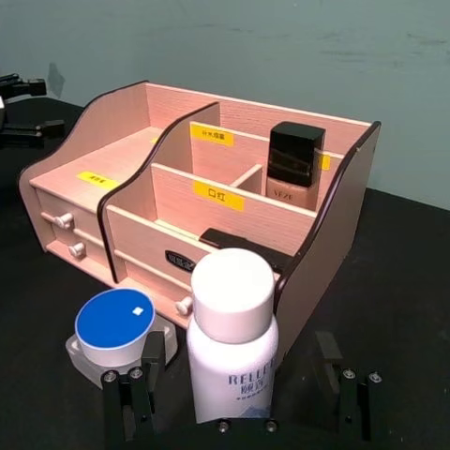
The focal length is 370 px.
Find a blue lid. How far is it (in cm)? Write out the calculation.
Pixel: (117, 316)
Opposite edges: (76, 318), (153, 318)
Apparent size = 153 − 76 = 77 px
Physical size ≈ 5.3 cm
Depth = focal length × physical size / apparent size = 370 × 5.3 / 77 = 25.5 cm
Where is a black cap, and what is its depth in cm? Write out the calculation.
Pixel: (294, 142)
Opposite edges: (288, 182), (299, 124)
Apparent size = √((299 − 288)² + (182 − 124)²) = 59 px
Physical size ≈ 4.5 cm
Depth = focal length × physical size / apparent size = 370 × 4.5 / 59 = 28.2 cm
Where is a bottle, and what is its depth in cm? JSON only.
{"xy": [232, 332], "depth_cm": 15.3}
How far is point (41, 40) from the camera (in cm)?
78.6
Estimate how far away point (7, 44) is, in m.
0.87
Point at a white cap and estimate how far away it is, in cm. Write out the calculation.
Pixel: (232, 278)
Opposite edges: (232, 248), (232, 343)
Apparent size = 343 − 248 = 95 px
Physical size ≈ 4.1 cm
Depth = focal length × physical size / apparent size = 370 × 4.1 / 95 = 16.0 cm
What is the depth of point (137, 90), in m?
0.43
